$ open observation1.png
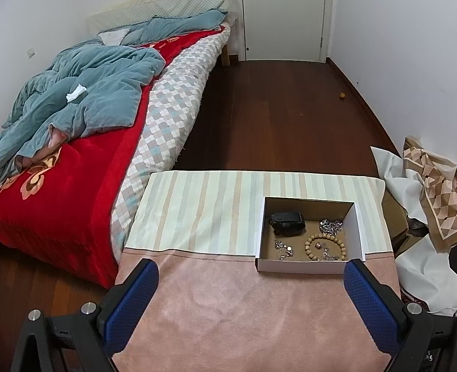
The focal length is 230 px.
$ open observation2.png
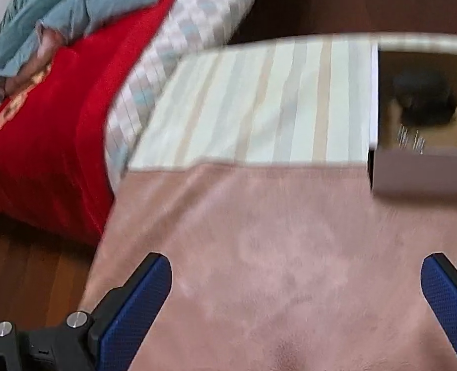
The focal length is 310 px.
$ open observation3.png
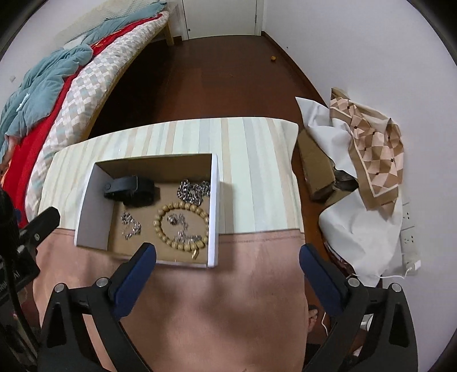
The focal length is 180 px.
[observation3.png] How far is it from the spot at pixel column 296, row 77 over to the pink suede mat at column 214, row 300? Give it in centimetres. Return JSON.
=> {"answer_cm": 147.7}
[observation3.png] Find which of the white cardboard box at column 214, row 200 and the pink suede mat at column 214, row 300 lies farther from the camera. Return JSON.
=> {"answer": "pink suede mat"}
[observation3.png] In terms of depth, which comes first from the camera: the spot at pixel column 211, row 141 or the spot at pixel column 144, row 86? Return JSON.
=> {"answer": "spot at pixel column 211, row 141"}
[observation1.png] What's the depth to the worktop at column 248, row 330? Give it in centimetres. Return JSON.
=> {"answer_cm": 32.4}
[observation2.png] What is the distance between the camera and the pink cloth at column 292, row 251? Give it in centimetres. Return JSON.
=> {"answer_cm": 24.9}
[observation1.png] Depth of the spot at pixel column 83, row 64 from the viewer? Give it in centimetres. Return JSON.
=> {"answer_cm": 80.8}
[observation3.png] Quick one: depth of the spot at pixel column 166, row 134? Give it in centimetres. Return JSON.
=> {"answer_cm": 29.7}
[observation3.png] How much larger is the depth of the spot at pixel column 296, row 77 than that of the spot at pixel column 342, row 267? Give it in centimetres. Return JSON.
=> {"answer_cm": 55.7}
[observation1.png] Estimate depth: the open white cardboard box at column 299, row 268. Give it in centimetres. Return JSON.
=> {"answer_cm": 34.9}
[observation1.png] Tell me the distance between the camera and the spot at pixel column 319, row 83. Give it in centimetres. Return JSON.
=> {"answer_cm": 173.6}
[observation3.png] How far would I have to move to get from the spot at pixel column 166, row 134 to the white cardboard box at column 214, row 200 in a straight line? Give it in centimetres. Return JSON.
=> {"answer_cm": 19.7}
